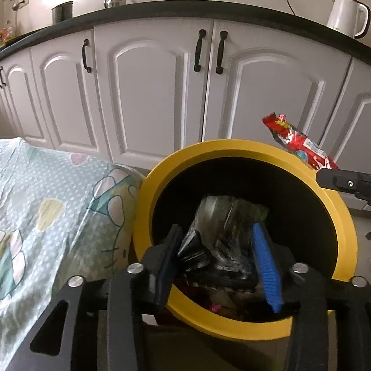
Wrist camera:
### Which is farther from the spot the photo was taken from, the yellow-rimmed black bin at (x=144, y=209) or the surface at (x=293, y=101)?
the surface at (x=293, y=101)

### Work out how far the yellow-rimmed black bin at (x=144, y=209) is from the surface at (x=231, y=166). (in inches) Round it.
6 in

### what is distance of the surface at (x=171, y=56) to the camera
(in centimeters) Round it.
51 cm

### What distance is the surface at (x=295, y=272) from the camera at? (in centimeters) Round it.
7 cm

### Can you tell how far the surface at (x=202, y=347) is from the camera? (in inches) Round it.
8 in

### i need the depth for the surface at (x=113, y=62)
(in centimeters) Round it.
56 cm

